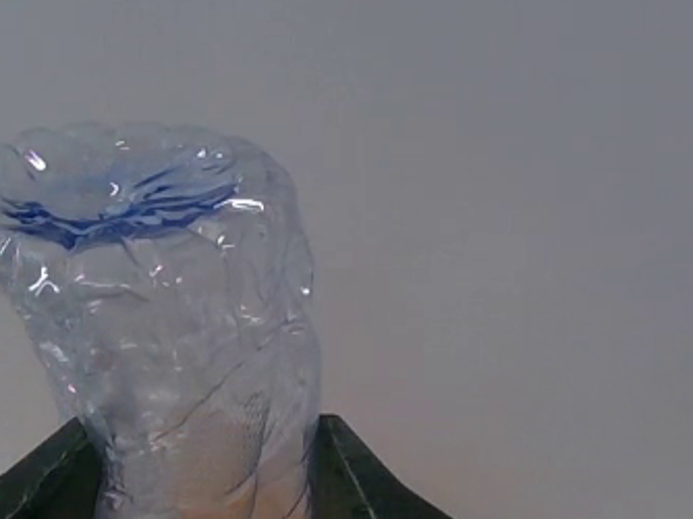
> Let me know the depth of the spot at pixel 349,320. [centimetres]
40.0 centimetres
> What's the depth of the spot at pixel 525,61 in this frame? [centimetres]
32.8 centimetres
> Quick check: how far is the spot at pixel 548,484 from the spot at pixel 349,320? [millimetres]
180 millimetres
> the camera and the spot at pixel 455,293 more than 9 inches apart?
yes
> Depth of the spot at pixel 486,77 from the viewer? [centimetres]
33.0 centimetres
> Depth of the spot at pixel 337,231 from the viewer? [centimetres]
36.8 centimetres
